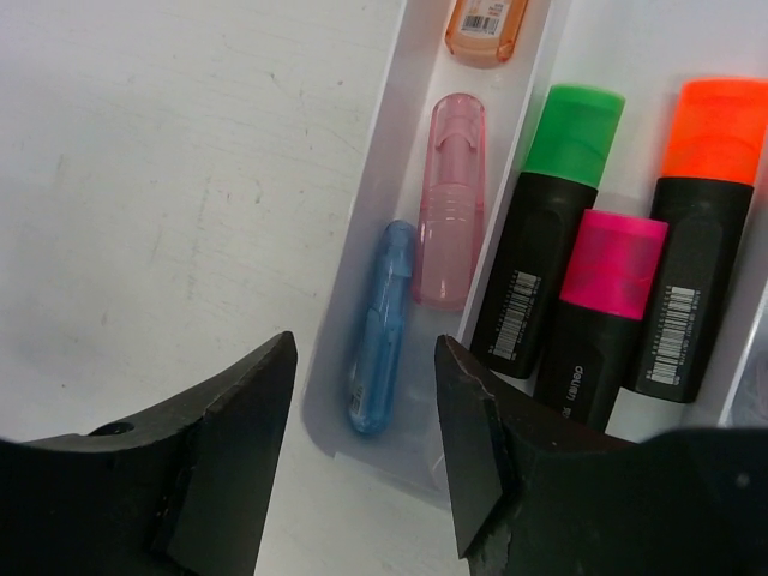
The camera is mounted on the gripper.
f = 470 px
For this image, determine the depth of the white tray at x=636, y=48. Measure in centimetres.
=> 16.8 centimetres
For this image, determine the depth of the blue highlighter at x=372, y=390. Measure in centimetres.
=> 18.2 centimetres
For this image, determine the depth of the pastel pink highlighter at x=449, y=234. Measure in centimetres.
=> 18.1 centimetres
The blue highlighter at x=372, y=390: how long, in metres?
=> 0.084 metres
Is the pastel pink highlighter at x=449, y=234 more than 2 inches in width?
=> no
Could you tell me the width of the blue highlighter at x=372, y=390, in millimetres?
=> 16 millimetres
